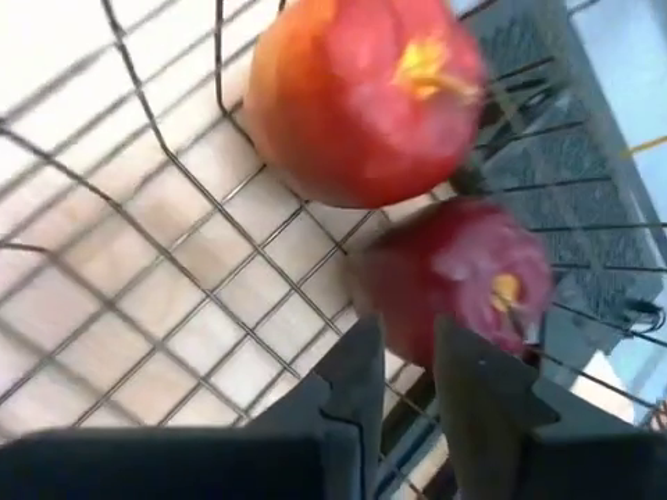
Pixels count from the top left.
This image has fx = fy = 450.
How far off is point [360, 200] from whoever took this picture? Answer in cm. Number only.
14.3
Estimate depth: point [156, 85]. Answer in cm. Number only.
17.9
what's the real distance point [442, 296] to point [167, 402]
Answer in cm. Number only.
12.3
